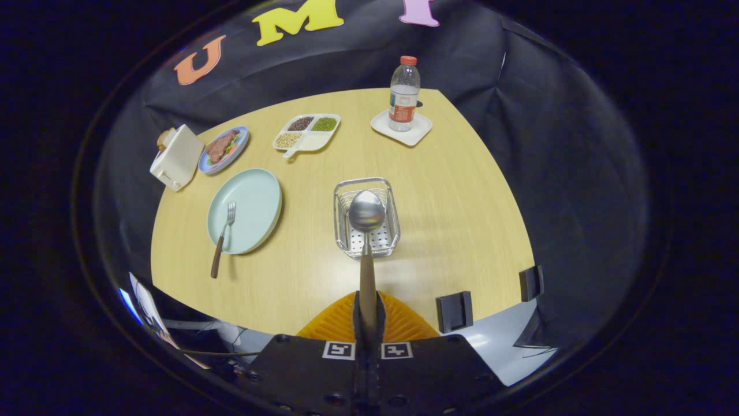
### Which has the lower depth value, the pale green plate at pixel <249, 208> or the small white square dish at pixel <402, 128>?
the pale green plate

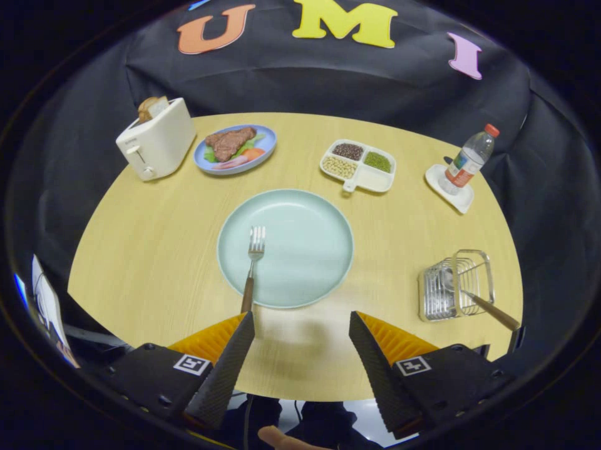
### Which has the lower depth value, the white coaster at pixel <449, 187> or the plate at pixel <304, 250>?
the plate

